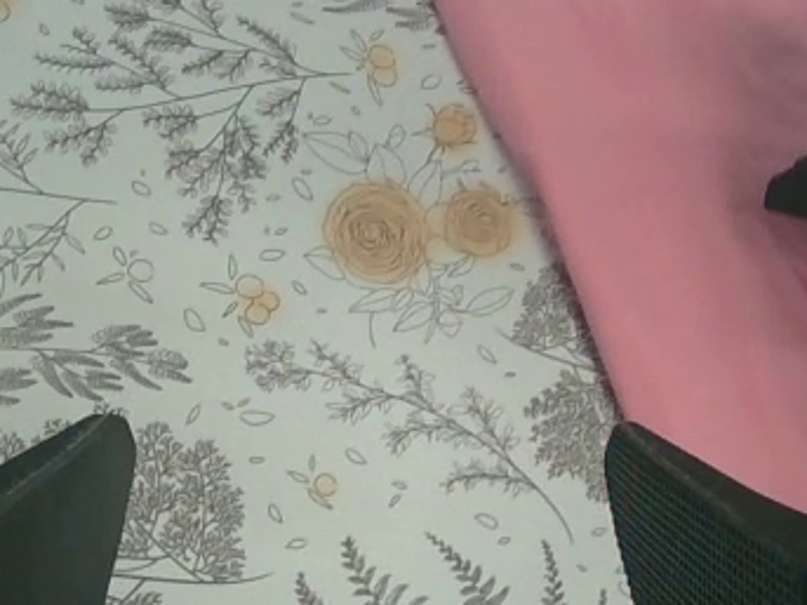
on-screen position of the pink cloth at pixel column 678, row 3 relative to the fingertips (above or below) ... Above
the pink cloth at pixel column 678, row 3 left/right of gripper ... Right
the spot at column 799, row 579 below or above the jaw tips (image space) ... Below
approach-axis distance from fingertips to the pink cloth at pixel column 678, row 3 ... 11 in
